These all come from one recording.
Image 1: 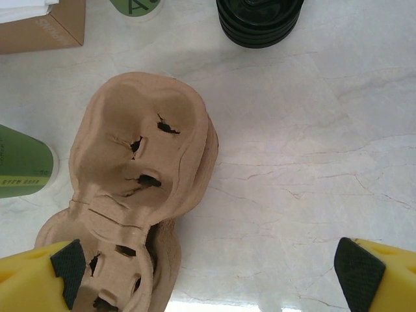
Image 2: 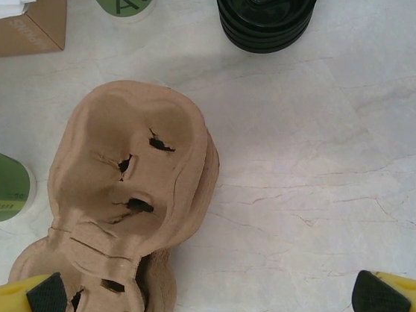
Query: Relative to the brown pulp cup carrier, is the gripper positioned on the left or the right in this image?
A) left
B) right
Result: B
